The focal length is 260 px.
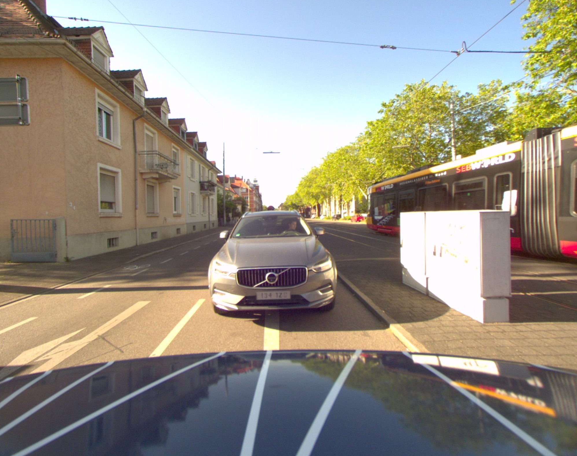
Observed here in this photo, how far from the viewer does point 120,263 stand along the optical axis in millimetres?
9492

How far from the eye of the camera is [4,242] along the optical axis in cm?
854

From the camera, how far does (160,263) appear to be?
9.81m

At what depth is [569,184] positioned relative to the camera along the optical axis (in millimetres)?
6443

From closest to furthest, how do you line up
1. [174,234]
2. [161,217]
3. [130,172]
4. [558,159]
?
1. [558,159]
2. [130,172]
3. [161,217]
4. [174,234]

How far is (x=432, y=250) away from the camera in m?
4.38

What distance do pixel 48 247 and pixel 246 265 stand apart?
9167 mm

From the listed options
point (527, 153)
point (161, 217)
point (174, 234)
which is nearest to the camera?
point (527, 153)

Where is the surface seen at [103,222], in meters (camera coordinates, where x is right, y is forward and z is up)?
(-7.99, 10.78, 0.21)

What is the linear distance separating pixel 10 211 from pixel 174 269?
6.25 m

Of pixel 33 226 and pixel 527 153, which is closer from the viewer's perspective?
pixel 527 153

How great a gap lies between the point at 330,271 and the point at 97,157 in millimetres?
11376

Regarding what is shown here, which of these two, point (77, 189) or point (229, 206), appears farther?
point (229, 206)

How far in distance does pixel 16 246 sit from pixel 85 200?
2.59 meters

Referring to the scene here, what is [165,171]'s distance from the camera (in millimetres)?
17056

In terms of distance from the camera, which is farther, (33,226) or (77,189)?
(77,189)

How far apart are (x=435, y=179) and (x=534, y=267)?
4728 millimetres

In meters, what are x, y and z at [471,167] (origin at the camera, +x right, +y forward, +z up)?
(6.12, 9.33, 2.07)

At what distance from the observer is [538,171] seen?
7.07 metres

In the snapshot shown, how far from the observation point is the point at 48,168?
8536 millimetres

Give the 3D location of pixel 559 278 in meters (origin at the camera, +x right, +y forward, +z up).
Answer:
(5.92, 6.32, -1.09)

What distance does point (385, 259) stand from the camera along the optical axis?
353 inches

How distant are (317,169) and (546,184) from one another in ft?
230
